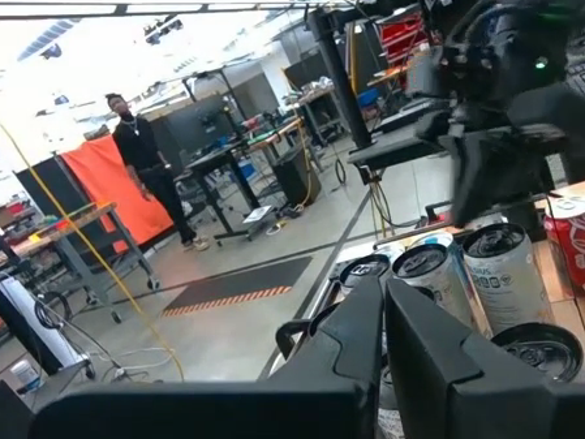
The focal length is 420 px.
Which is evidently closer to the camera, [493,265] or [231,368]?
[493,265]

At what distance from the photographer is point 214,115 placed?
14.340ft

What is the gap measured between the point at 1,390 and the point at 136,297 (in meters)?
2.180

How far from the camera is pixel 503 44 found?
29.8 cm

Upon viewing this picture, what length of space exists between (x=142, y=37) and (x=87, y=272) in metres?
2.720

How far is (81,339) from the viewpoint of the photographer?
362.7cm

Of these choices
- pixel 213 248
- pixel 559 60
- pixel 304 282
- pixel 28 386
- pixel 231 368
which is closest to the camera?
pixel 559 60

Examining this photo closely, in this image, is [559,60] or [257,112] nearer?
[559,60]

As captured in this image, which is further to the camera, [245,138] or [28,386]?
[245,138]

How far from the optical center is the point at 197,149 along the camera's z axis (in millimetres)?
4399

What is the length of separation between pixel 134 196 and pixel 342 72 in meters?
4.612

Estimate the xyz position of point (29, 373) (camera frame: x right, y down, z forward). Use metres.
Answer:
(-1.896, 1.119, 3.287)

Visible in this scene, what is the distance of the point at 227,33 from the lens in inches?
203.63

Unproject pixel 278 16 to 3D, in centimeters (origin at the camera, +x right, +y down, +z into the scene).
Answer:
(-16.6, -250.4, 524.9)

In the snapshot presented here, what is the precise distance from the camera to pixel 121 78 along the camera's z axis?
505.6 centimetres

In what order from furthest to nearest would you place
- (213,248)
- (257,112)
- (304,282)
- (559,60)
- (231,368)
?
(257,112) → (213,248) → (304,282) → (231,368) → (559,60)

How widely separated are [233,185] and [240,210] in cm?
40.1

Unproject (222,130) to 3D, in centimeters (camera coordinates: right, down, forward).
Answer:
(-70.8, -90.9, 445.9)

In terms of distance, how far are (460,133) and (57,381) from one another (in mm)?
3603

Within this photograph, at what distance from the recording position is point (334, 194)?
456.9 cm

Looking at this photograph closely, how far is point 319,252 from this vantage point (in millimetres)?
3346

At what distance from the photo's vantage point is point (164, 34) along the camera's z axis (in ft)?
16.585

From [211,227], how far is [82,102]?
6.430 feet
